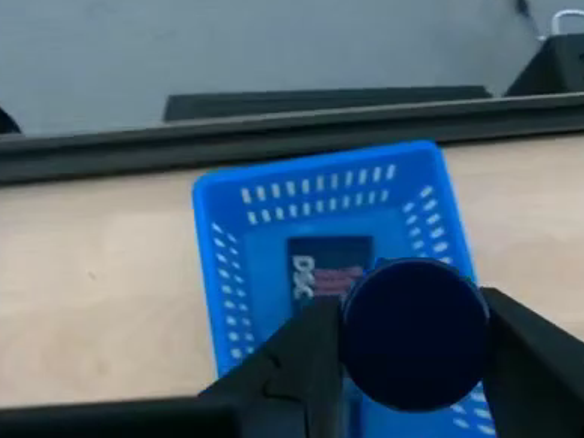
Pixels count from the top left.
estimated depth of the surface at (327, 402) = 0.075 m
nearer to lens (the surface at (79, 79) / the surface at (277, 178)) = the surface at (277, 178)
front-most of the surface at (318, 33), the surface at (125, 348) = the surface at (125, 348)
the surface at (74, 2) depth estimate = 1.143 m
the surface at (434, 27) range from camera = 1.121 m
dist the surface at (434, 27) to the surface at (74, 2) = 0.807 m
